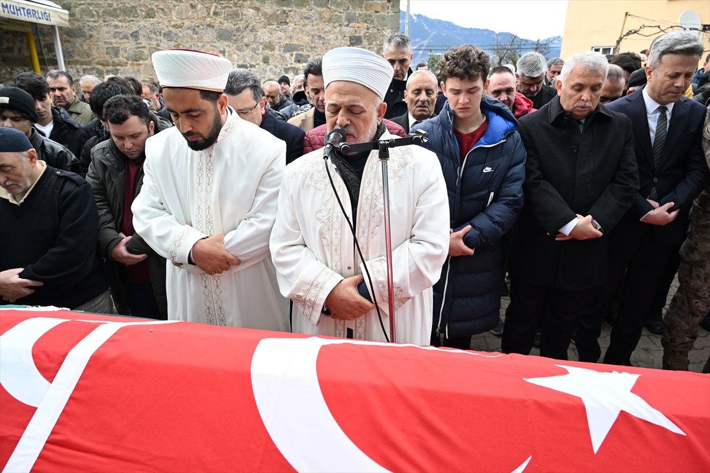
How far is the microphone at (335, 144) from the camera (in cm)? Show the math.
Edge pixels: (323, 154), (345, 135)
True size across the view ~ 10.6 cm
Size in pixels = sqrt((345 - 323)**2 + (154 - 135)**2) = 29 px
Focal length ~ 450 px
Depth = focal length * true size / size in pixels = 450 * 10.6 / 29 = 164.5 cm
